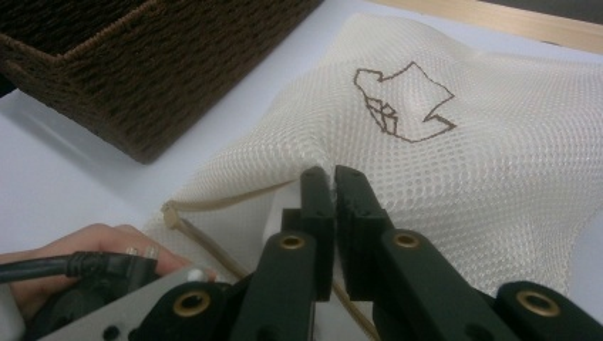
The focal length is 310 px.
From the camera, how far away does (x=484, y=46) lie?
342 mm

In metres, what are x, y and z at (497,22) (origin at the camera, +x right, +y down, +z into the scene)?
(0.233, -0.177, 0.365)

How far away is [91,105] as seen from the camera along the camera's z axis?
0.767 ft

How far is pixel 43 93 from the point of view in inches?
11.97

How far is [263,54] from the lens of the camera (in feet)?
1.18

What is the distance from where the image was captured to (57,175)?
0.30 metres

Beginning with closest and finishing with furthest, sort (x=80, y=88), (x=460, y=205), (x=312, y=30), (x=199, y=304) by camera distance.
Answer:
(x=199, y=304) < (x=460, y=205) < (x=80, y=88) < (x=312, y=30)

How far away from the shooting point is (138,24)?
23.3 cm

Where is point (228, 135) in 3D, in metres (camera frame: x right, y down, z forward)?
(-0.073, -0.034, 0.309)

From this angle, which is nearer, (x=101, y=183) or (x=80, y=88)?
(x=80, y=88)

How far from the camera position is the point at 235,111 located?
32.6 cm

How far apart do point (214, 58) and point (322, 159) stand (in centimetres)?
22.1

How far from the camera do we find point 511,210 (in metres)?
0.16

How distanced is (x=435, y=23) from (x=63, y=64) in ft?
1.25

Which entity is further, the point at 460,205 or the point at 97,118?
the point at 97,118

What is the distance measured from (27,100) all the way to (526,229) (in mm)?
503

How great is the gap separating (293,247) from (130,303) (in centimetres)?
6.2
